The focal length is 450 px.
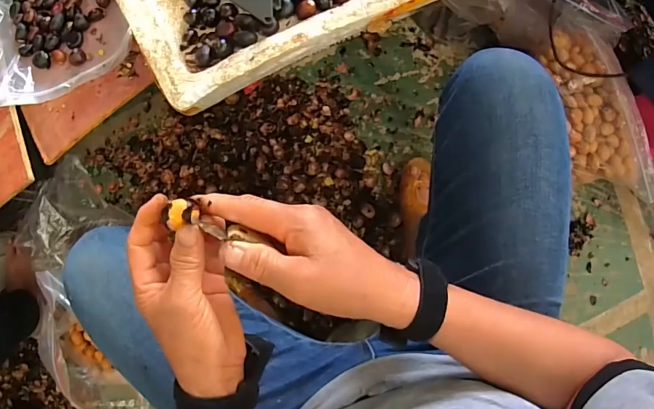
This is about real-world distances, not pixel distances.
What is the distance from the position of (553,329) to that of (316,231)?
7.93 inches

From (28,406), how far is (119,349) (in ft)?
2.271

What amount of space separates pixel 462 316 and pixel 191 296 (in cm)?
19.1

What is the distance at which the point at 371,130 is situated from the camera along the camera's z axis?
2.788 feet

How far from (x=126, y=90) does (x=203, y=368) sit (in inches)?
14.29

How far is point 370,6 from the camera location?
44.1cm

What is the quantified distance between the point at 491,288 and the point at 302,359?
0.700 feet

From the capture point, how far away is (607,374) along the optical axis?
27.4 cm

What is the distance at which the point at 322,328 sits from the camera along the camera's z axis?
0.783 m

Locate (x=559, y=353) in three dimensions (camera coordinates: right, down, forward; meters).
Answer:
(0.183, 0.105, 0.299)

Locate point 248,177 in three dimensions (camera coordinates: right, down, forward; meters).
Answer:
(-0.141, -0.051, 0.804)

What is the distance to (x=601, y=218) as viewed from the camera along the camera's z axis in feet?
2.693

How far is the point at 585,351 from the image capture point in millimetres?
299

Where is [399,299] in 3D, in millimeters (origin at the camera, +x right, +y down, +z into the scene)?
(48, 61, 284)

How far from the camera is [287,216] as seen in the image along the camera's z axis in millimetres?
288

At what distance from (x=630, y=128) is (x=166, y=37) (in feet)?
2.077

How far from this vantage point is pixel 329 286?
27.0cm

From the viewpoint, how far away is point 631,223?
818mm
